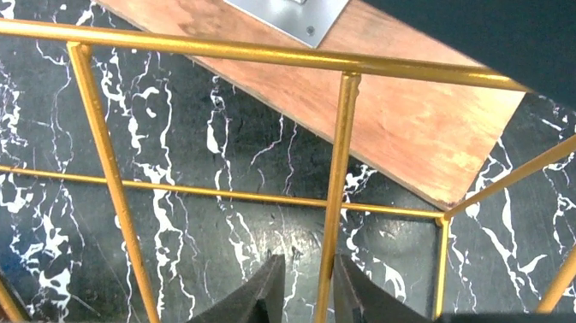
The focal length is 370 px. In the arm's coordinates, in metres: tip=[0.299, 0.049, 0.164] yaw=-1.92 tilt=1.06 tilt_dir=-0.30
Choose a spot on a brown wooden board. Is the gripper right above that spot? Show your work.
Brown wooden board: at (429, 126)
Going straight down, the gripper lands at: (318, 264)
Gap right in the picture ≈ 0.092 m
Gap up in the picture ≈ 0.110 m
Picture right, in the arm's axes = (cos(yaw), sin(yaw)) = (cos(-1.92), sin(-1.92)) = (-0.342, -0.940)
Picture up, in the arm's axes = (-sin(yaw), cos(yaw)) = (0.940, -0.342)
Move = gap right × picture right + gap up × picture up = 0.092 × (-0.342, -0.940) + 0.110 × (0.940, -0.342) = (0.072, -0.124) m
Target = tip + move = (0.299, 0.049) + (0.072, -0.124) = (0.371, -0.075) m
Length of the move = √(0.072² + (-0.124)²) = 0.143 m
Lined up (within 0.02 m)? 0.143 ≥ 0.02, so no
